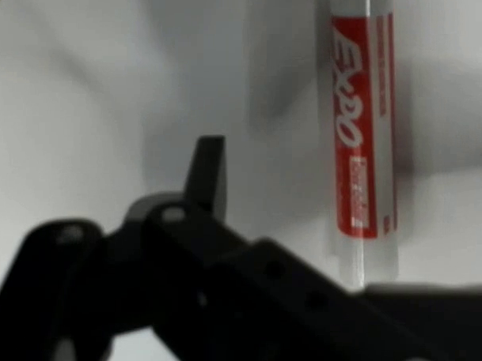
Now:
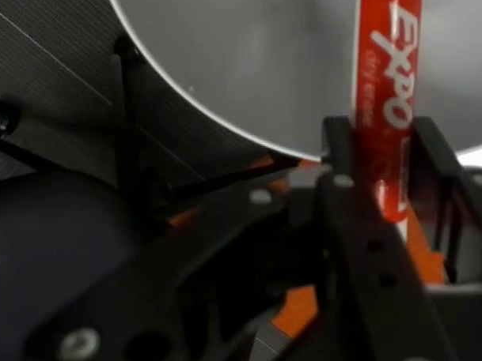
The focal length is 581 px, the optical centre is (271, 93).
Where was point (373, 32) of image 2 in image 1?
moved
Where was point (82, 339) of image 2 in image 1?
on the gripper
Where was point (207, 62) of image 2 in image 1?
out of view
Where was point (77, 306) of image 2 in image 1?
on the gripper
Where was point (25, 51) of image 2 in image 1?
out of view
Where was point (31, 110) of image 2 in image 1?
out of view
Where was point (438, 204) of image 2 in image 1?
on the gripper
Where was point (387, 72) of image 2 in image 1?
moved
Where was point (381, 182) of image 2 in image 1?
moved
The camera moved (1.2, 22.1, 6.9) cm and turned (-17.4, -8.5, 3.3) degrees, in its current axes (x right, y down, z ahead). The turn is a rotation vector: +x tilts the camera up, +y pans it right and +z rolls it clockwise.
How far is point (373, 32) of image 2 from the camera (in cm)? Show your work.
Same point in image 1: it moved, so can't triangulate
Depth by eye ~ 15.0 cm
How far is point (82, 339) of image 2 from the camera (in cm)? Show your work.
Same point in image 1: it moves with the camera, so can't triangulate
Depth by eye ~ 8.3 cm
